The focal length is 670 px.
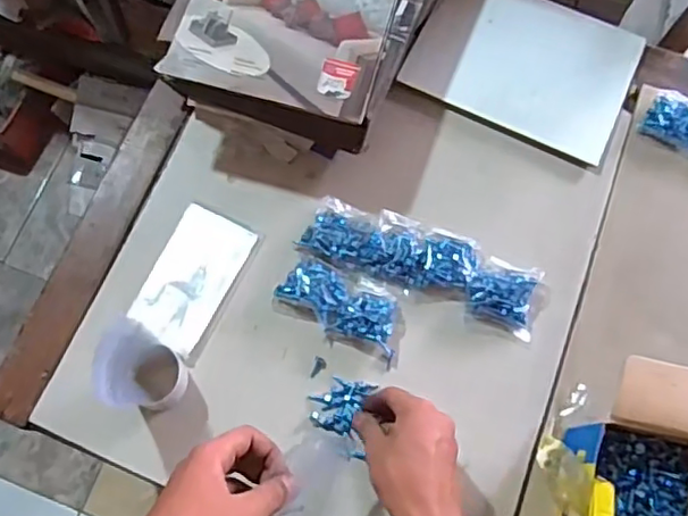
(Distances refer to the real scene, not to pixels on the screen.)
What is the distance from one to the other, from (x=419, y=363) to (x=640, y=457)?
0.703 feet

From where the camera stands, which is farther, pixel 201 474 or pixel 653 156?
pixel 653 156

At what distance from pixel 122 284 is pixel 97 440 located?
16.3 centimetres

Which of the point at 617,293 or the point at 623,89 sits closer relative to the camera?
the point at 617,293

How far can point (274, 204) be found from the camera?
0.735 m

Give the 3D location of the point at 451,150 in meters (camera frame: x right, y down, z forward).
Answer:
(0.121, -0.125, 0.783)

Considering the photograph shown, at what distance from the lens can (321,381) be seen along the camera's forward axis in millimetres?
689

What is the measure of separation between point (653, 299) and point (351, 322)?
31.9 centimetres

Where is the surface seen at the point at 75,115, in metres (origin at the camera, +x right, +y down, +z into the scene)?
(-0.612, -0.324, 1.454)

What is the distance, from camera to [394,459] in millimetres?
555

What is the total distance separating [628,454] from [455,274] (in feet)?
0.741

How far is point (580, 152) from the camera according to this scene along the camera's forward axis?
78.9cm

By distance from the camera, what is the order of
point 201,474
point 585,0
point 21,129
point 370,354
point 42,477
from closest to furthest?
point 201,474
point 370,354
point 585,0
point 42,477
point 21,129

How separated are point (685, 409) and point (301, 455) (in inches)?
13.57

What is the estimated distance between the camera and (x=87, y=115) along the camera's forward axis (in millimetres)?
1462

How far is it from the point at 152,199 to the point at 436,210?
0.321 meters

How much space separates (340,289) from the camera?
0.701m

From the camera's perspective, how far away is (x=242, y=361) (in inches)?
27.08

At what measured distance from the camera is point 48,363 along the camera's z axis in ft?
2.192

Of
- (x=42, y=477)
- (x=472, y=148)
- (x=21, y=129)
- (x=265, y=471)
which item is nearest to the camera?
(x=265, y=471)

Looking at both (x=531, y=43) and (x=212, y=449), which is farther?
(x=531, y=43)

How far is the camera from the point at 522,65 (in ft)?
2.710

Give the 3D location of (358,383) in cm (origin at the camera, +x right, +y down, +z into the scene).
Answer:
(1.2, 12.7, 68.7)
